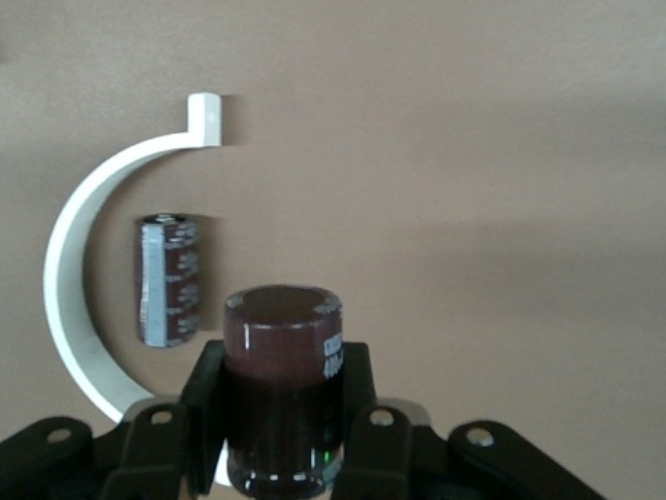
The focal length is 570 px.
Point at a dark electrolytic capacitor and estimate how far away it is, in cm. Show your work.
Position in the image: (167, 308)
Opposite edges: (140, 280), (197, 280)
Size in the image = 197 - 140 = 57 px
Actual size ≈ 2.7 cm
Distance from the camera = focal length × actual size / size in the image = 570 × 2.7 / 57 = 27.0 cm
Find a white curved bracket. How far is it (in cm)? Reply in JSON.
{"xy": [90, 364], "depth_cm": 29.4}
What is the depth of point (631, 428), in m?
0.28
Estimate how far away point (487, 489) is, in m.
0.10
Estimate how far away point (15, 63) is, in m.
0.29
